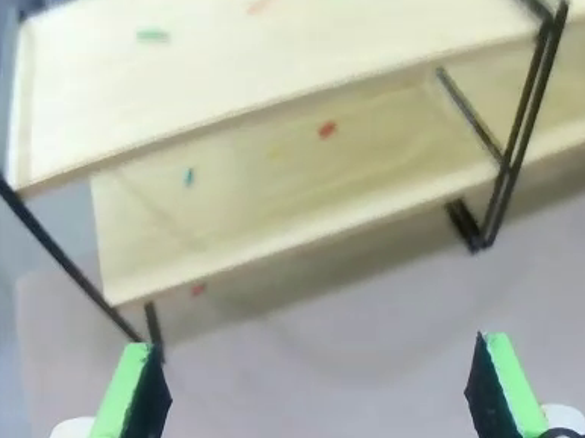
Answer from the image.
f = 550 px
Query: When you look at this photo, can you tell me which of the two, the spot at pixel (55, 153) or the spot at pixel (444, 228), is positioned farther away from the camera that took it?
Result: The spot at pixel (444, 228) is further away.
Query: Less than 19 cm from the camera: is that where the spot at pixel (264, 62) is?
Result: Nope
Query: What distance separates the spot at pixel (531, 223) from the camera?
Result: I'd say 66.1 cm.
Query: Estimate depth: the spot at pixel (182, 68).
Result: Looks like 37.4 cm.
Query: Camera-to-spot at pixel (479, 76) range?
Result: Roughly 58.7 cm.
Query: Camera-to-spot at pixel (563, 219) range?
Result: Close to 65.9 cm.
